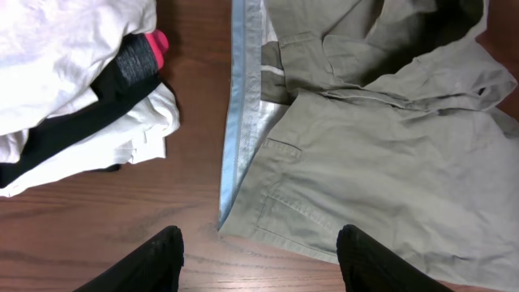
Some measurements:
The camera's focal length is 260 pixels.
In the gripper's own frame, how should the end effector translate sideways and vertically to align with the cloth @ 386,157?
17.6 cm right; 10.6 cm down
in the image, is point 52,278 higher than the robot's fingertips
no
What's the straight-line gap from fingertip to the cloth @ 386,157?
32.8 cm
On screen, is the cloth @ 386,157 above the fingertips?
yes
